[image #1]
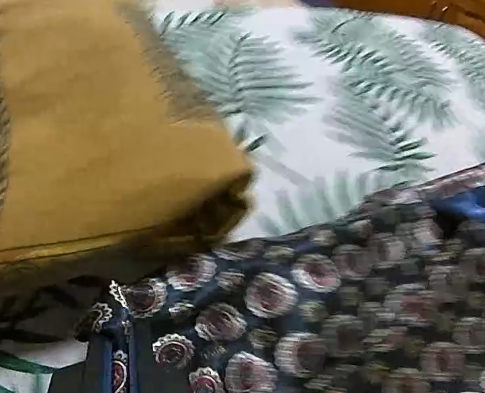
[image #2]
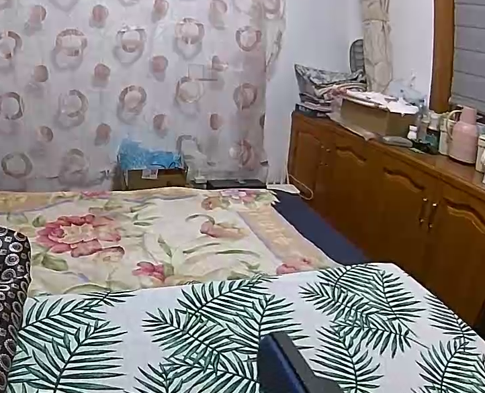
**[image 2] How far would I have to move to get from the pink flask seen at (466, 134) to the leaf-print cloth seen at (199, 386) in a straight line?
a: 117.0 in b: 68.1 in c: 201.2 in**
b: 68.1 in

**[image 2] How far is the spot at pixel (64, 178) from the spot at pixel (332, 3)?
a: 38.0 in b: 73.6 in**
b: 73.6 in

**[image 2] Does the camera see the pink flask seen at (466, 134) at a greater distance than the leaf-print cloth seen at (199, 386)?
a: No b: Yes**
b: Yes

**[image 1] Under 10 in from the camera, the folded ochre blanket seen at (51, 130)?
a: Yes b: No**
a: Yes

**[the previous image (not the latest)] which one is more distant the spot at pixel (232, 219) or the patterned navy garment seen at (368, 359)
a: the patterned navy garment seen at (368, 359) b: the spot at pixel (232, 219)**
b: the spot at pixel (232, 219)

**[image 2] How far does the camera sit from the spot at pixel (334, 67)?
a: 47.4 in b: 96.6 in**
b: 96.6 in

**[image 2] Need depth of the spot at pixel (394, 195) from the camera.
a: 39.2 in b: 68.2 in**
b: 68.2 in

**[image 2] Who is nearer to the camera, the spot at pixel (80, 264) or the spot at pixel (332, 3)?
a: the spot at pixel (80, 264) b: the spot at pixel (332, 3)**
a: the spot at pixel (80, 264)

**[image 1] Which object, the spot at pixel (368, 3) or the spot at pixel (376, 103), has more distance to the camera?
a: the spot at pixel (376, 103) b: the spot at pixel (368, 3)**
b: the spot at pixel (368, 3)

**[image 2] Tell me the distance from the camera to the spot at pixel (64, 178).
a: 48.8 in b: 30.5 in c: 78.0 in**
c: 78.0 in

